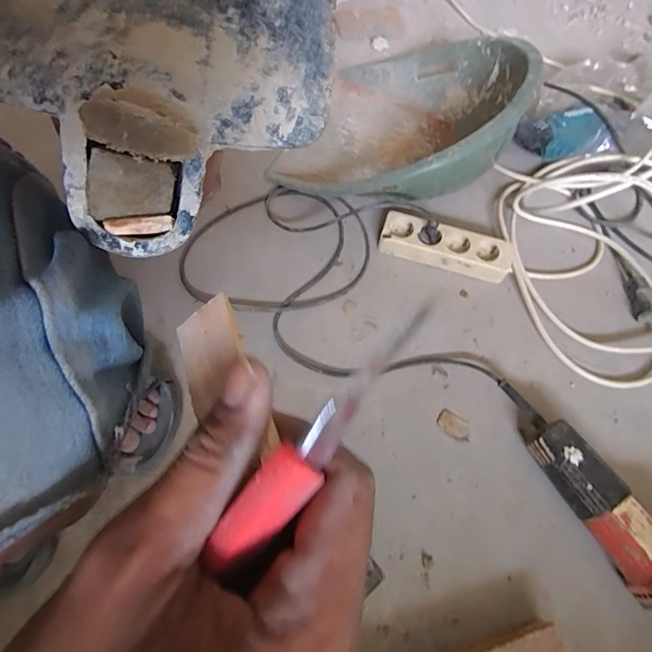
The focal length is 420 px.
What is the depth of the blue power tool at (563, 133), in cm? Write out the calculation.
Edges: (516, 144), (605, 125)
True span across the view ~ 17.2 cm
Span in pixels = sqrt((605 - 516)**2 + (144 - 125)**2) = 91 px
Distance = focal length * true span / span in pixels = 420 * 17.2 / 91 = 79.4 cm
